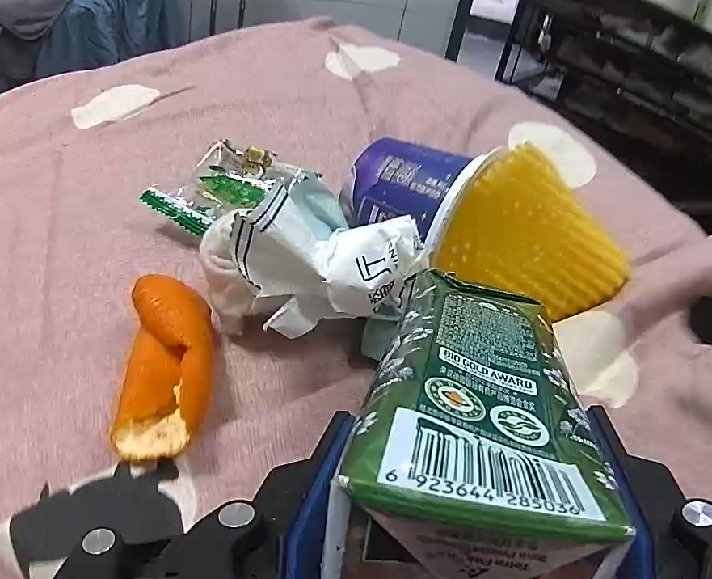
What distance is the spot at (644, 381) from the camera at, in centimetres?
18.1 centimetres.
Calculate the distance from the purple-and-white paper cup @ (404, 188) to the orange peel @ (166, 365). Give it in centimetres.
12.5 centimetres.
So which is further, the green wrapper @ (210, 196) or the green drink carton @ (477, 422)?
The green wrapper.
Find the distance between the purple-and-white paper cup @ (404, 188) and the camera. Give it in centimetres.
21.5 centimetres.
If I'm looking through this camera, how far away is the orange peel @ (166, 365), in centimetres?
15.0 centimetres.
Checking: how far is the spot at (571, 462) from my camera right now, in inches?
3.0 inches.
